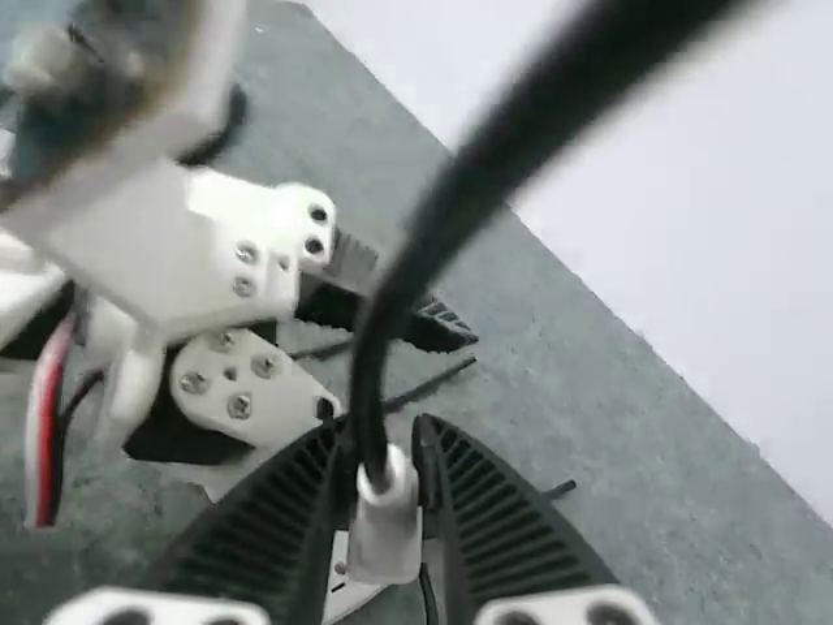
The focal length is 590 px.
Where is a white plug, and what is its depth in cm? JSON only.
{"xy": [385, 527], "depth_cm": 10.5}
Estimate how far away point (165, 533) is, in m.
0.249
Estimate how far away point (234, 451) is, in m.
0.130
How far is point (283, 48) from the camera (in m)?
0.609
